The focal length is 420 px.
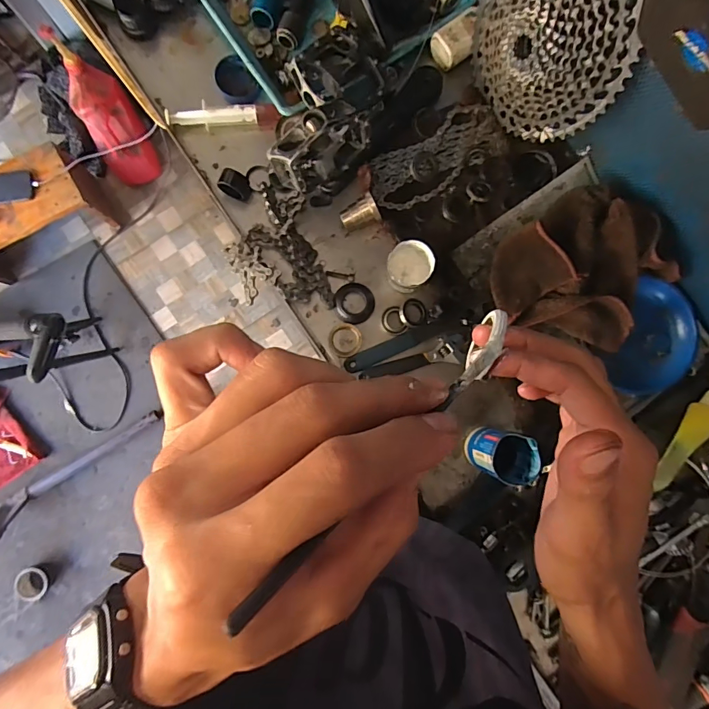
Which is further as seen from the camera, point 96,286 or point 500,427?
point 96,286

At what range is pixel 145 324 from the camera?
139.0 cm

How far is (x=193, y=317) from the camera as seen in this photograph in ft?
4.54

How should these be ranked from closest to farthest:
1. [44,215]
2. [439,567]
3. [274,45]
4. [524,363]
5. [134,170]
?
[524,363] → [439,567] → [274,45] → [44,215] → [134,170]

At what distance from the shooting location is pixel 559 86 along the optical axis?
0.45 metres

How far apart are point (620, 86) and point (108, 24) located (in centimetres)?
59.6

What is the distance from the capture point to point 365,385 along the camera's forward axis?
153 mm

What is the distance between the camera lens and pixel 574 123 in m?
0.47

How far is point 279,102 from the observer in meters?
0.51

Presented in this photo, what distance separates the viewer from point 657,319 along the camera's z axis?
532mm

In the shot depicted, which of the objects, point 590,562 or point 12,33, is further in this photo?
point 12,33

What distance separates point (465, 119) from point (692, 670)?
2.354ft

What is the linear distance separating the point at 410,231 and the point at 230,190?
0.23 meters

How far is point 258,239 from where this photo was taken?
1.667 ft

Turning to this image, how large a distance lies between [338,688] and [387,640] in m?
0.04

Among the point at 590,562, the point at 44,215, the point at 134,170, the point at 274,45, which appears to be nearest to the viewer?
the point at 590,562

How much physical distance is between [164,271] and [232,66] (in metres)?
0.99

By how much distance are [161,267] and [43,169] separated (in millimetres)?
389

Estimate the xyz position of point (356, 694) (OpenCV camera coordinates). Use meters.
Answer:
(0.001, 0.187, 0.232)

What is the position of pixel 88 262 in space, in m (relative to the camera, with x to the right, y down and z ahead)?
(-0.882, -0.306, 1.399)

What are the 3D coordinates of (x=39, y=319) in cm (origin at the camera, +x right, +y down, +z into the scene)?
(-44.8, -5.0, 59.9)

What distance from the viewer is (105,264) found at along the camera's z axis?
4.513 feet

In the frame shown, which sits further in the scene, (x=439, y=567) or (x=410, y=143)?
(x=410, y=143)
